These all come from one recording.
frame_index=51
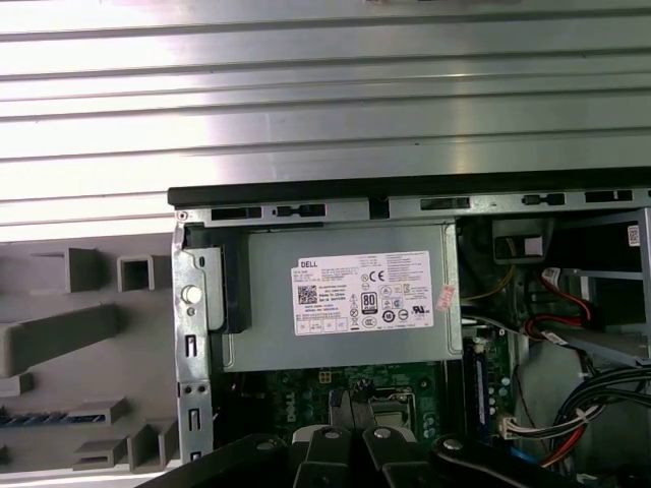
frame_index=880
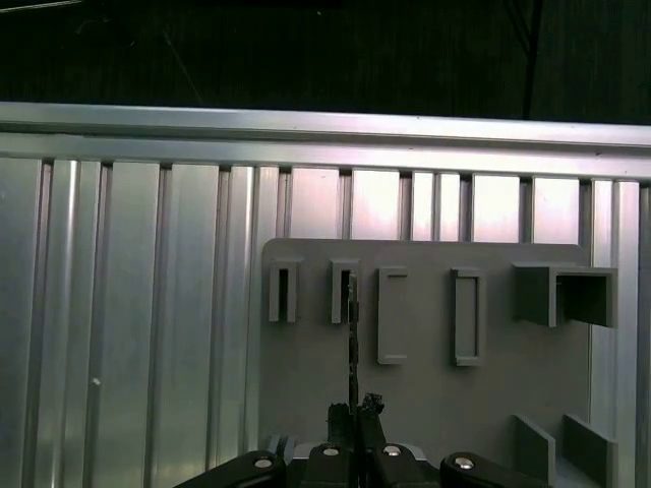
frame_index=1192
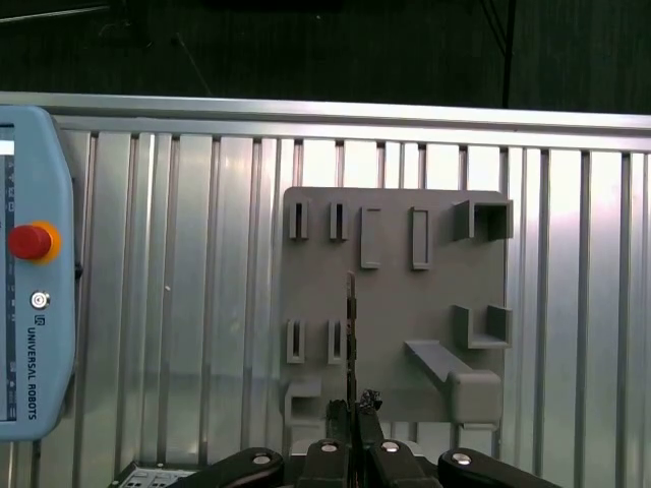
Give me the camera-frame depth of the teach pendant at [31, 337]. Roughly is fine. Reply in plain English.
I'd say 34 centimetres.
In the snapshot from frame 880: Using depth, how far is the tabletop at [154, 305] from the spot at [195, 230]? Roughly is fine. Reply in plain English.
Just about 6 centimetres.
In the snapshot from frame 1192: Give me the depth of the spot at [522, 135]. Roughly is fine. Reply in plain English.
I'd say 38 centimetres.
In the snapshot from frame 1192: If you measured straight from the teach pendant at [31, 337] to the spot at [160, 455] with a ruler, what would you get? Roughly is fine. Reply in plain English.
Roughly 16 centimetres in a straight line.
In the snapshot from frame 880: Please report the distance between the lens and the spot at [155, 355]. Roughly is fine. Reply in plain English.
Depth: 26 centimetres.
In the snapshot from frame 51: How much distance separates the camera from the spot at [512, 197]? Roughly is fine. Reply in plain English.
It's 22 centimetres away.
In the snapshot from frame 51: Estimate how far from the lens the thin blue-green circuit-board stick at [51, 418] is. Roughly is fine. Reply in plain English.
The depth is 35 centimetres.
